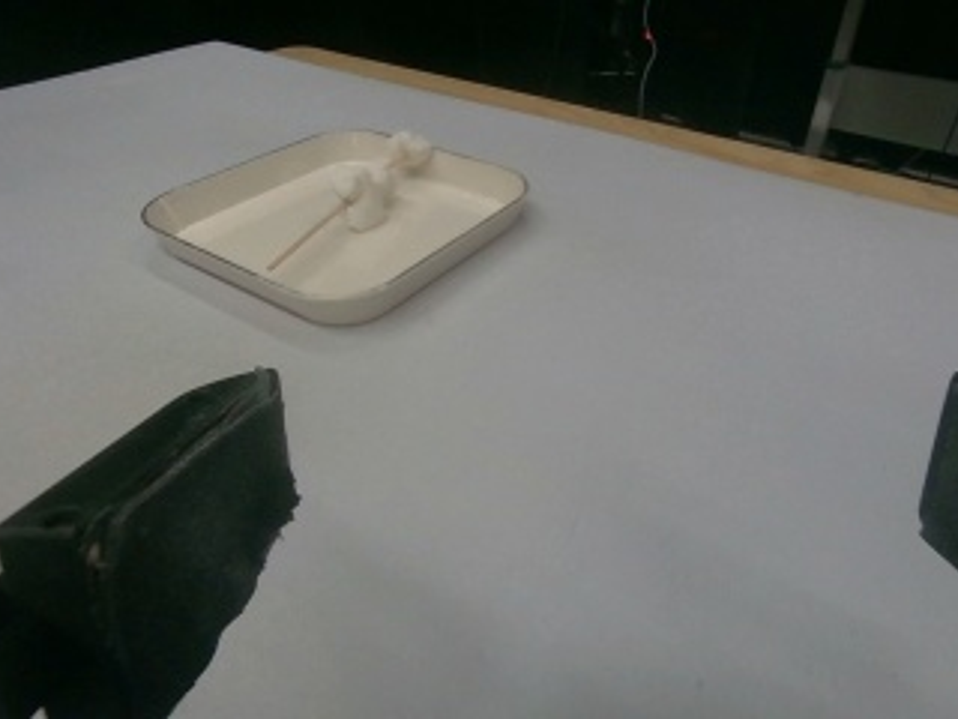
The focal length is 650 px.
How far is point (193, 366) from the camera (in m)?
0.250
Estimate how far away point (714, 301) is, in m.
0.293
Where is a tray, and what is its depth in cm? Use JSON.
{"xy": [217, 196], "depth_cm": 34.3}
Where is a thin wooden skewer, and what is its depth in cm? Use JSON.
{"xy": [291, 250], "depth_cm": 31.3}
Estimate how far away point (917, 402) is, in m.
0.242
